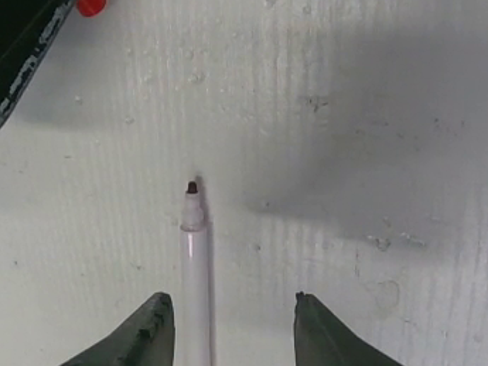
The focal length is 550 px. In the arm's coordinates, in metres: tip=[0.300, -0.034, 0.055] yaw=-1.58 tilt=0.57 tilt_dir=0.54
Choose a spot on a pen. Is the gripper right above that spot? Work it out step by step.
Pen: pixel (195, 229)
Spot straight below the gripper: (270, 251)
Gap right in the image ≈ -0.026 m
Gap up in the image ≈ 0.005 m
Image right, in the arm's axes = (cos(yaw), sin(yaw)) = (cos(-1.58), sin(-1.58)) = (-0.009, -1.000)
Image up, in the arm's axes = (-sin(yaw), cos(yaw)) = (1.000, -0.009)
Move = gap right * image right + gap up * image up = -0.026 * (-0.009, -1.000) + 0.005 * (1.000, -0.009) = (0.005, 0.026) m
Target = tip + move = (0.300, -0.034) + (0.005, 0.026) = (0.305, -0.008) m
Distance to move = sqrt(0.005^2 + 0.026^2) = 0.026 m
Lined up (within 0.02 m)? 0.026 >= 0.02, so no
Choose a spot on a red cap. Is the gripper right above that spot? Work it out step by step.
Red cap: pixel (91, 2)
Spot straight below the gripper: (270, 251)
Gap right in the image ≈ -0.051 m
Gap up in the image ≈ 0.076 m
Image right, in the arm's axes = (cos(yaw), sin(yaw)) = (cos(-1.58), sin(-1.58)) = (-0.009, -1.000)
Image up, in the arm's axes = (-sin(yaw), cos(yaw)) = (1.000, -0.009)
Move = gap right * image right + gap up * image up = -0.051 * (-0.009, -1.000) + 0.076 * (1.000, -0.009) = (0.076, 0.050) m
Target = tip + move = (0.300, -0.034) + (0.076, 0.050) = (0.376, 0.016) m
Distance to move = sqrt(0.076^2 + 0.050^2) = 0.091 m
Lined up (within 0.02 m)? 0.091 >= 0.02, so no
